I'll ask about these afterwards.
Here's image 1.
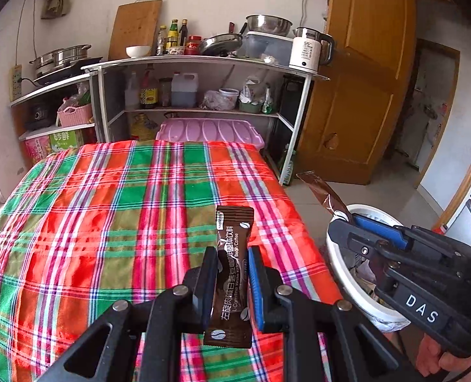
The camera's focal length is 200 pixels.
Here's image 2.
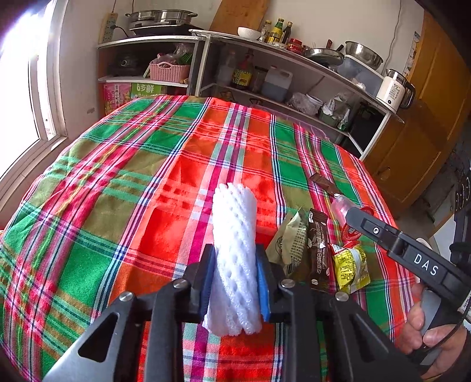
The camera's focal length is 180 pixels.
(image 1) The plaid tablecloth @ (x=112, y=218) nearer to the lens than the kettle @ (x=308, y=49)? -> Yes
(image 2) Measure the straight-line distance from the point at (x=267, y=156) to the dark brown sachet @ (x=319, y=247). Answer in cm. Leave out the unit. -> 15.3
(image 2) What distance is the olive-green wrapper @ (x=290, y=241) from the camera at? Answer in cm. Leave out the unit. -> 15.3
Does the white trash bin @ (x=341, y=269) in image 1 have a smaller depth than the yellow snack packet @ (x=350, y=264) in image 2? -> No
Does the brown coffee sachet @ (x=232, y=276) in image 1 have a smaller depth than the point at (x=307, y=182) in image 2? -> Yes
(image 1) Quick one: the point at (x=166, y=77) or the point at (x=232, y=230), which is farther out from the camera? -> point at (x=166, y=77)
